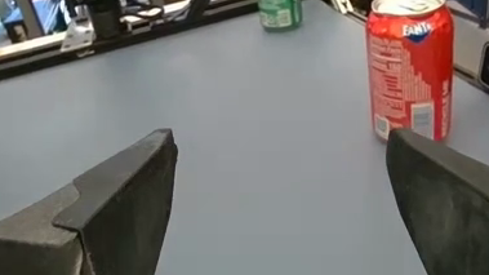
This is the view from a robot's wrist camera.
Q: how much left or right till im lined up with the red can located at x=409, y=21
A: 0.113m to the right, roughly.
Q: After a 0.16m push forward along its pointing axis, is the end effector still shy of the red can located at x=409, y=21? Reply YES or NO.
A: YES
